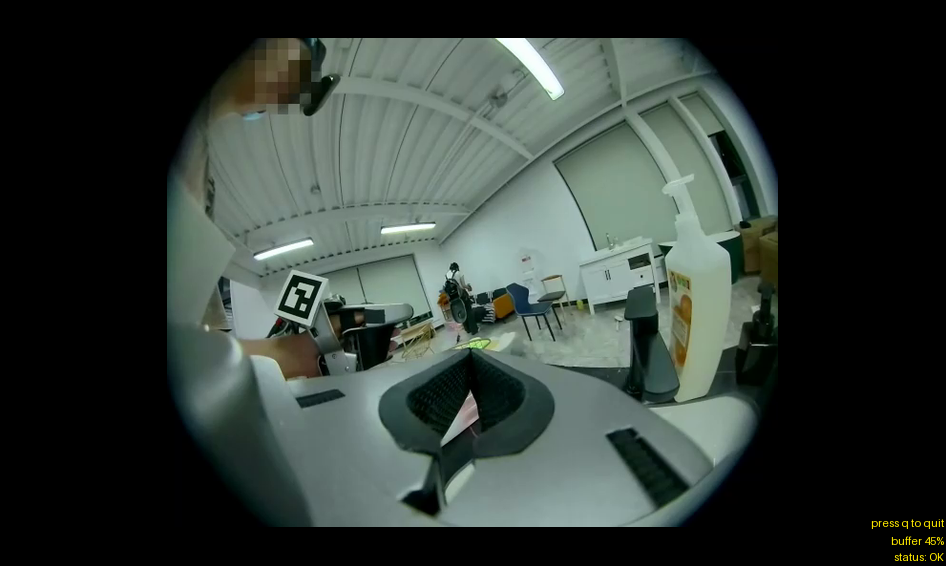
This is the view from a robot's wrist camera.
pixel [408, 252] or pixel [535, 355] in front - Pixel [535, 355]
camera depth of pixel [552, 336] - 1.6 metres
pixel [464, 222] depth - 4.0 metres
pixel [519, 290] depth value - 2.1 metres
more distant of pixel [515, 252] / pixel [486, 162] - Pixel [515, 252]
